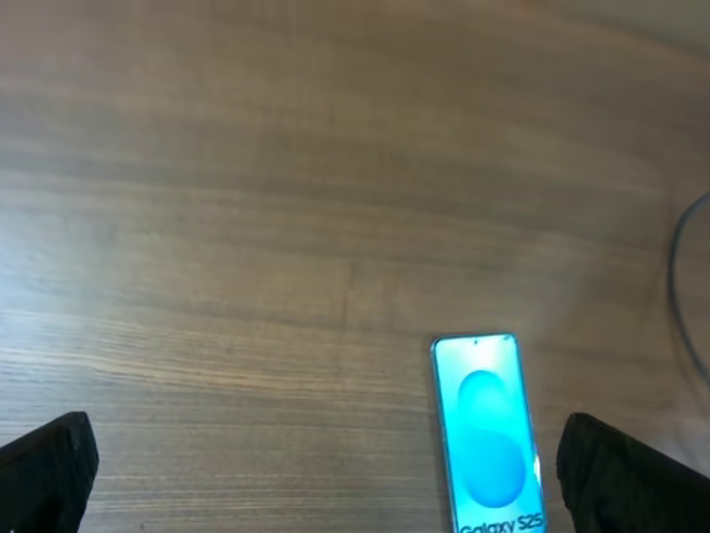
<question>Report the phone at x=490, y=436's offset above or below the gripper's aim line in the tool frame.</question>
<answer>down by 186 millimetres</answer>
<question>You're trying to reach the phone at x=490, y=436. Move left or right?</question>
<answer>right</answer>
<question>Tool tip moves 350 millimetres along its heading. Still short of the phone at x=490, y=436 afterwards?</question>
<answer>no</answer>
